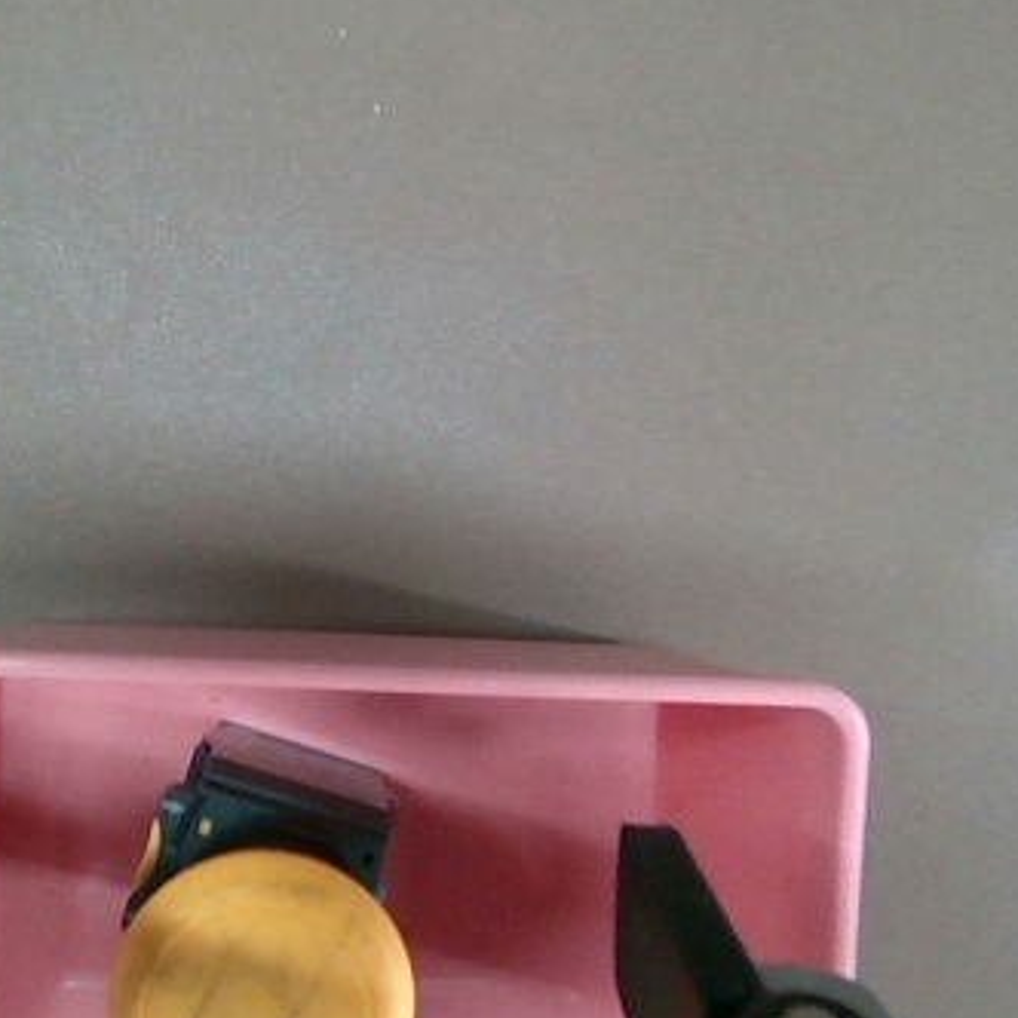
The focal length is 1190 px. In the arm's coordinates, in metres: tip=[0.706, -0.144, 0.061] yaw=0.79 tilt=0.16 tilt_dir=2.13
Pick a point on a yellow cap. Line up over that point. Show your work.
Yellow cap: at (265, 1004)
Where the gripper would land: (279, 853)
Gap right in the image ~ -0.001 m
Gap up in the image ~ -0.013 m
Image right, in the arm's axes = (cos(yaw), sin(yaw)) = (cos(0.79), sin(0.79)) = (0.704, 0.710)
Image up, in the arm's axes = (-sin(yaw), cos(yaw)) = (-0.710, 0.704)
Move = gap right * image right + gap up * image up = -0.001 * (0.704, 0.710) + (-0.013) * (-0.710, 0.704) = (0.009, -0.010) m
Goal = tip + move = (0.706, -0.144) + (0.009, -0.010) = (0.715, -0.154) m
Length of the move = sqrt(0.009**2 + (-0.010)**2) = 0.013 m
Lined up before moving (within 0.02 m)? 0.013 < 0.02, so yes
